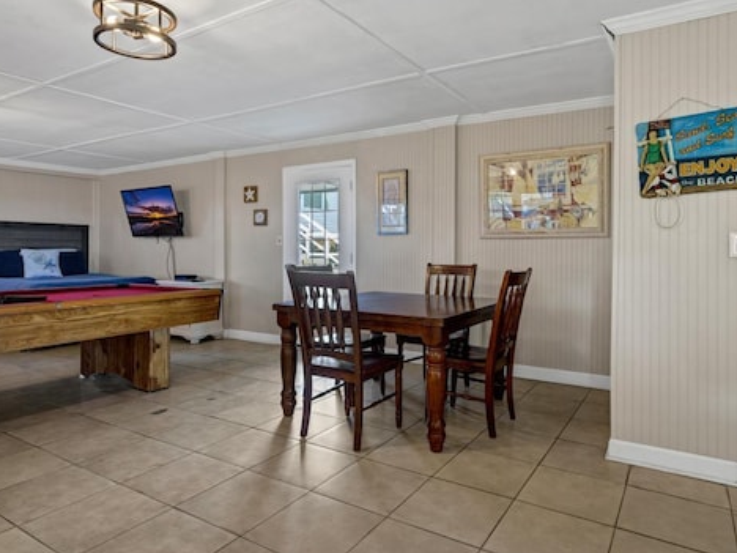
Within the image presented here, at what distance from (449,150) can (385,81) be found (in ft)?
3.92

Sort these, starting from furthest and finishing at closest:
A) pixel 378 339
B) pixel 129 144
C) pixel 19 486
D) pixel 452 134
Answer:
1. pixel 129 144
2. pixel 452 134
3. pixel 378 339
4. pixel 19 486

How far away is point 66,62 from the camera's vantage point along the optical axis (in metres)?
3.31

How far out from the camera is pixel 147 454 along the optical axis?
278 cm

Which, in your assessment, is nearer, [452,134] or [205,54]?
[205,54]

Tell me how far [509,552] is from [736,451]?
4.56 feet

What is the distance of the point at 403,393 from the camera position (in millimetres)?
3871

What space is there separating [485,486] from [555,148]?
2930 millimetres

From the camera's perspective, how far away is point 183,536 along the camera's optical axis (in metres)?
1.97

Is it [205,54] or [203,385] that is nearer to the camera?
[205,54]

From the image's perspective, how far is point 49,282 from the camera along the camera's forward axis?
20.0 ft

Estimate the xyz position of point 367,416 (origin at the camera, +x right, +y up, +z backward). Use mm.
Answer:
(3, -979, -3342)

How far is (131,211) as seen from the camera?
699 cm

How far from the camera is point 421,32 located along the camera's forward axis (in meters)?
2.75

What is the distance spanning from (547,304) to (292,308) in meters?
2.28

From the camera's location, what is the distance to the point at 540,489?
226cm

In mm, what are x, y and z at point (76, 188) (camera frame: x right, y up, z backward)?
(-4443, 1352, -7553)

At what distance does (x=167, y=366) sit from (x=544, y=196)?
351 centimetres

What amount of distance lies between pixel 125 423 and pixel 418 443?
1.98m

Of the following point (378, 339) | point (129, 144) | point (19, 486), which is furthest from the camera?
point (129, 144)

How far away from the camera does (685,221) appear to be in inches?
93.5

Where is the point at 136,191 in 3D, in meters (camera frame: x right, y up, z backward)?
(-3.22, 1.19, -6.83)

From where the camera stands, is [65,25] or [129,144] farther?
[129,144]
